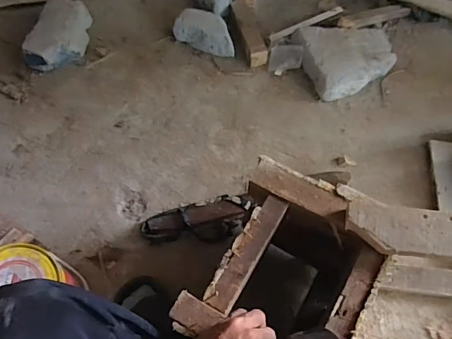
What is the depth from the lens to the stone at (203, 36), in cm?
100.1
